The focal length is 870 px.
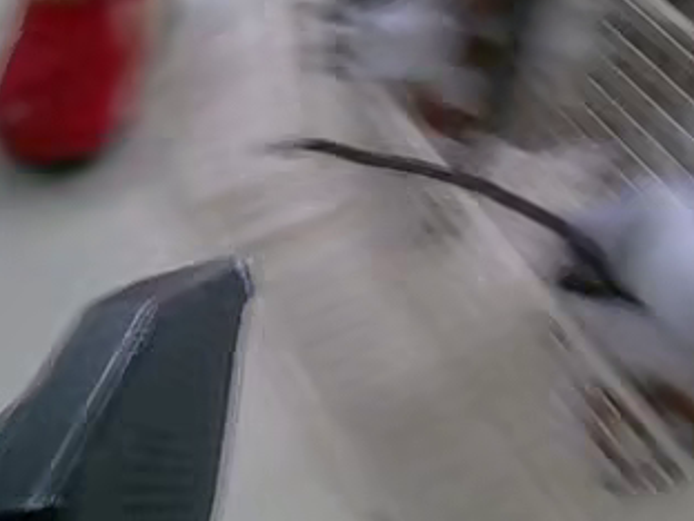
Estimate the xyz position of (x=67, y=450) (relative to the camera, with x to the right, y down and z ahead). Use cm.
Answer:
(-2.0, 1.4, 6.6)

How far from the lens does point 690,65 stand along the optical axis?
24.0 cm

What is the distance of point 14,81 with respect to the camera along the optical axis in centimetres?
45.0

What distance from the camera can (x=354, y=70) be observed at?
0.928ft

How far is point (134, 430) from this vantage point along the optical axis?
7.4 cm

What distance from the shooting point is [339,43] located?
0.940 feet

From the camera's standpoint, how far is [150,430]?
76 millimetres

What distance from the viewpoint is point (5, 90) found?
449mm

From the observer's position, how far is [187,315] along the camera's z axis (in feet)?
0.28

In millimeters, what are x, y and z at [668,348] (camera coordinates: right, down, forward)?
(73, 20, 190)

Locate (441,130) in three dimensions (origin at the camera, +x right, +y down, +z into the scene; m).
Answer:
(0.033, -0.044, 0.291)

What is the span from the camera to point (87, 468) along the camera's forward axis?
0.07 m
